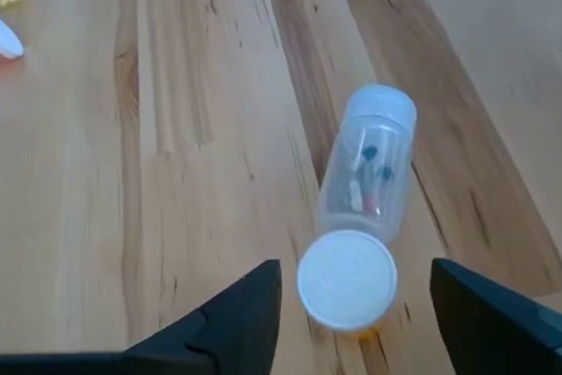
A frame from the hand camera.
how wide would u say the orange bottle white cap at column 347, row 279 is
25 mm

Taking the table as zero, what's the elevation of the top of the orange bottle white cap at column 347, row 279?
62 mm

